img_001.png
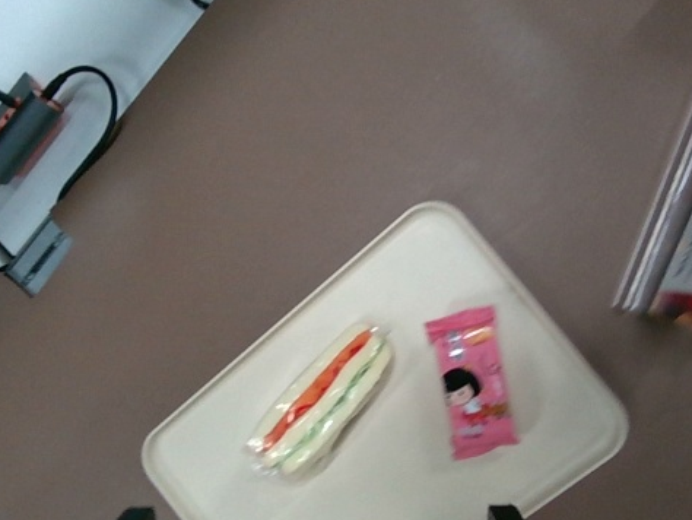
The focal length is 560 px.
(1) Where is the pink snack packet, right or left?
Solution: Right
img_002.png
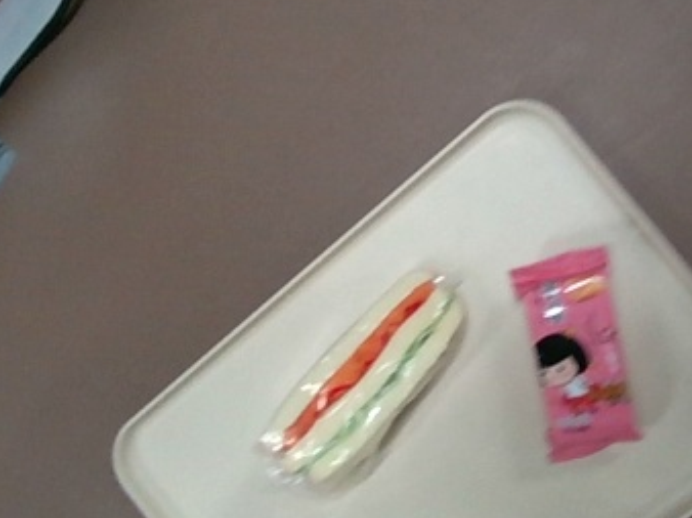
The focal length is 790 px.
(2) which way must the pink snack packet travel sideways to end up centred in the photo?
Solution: Left
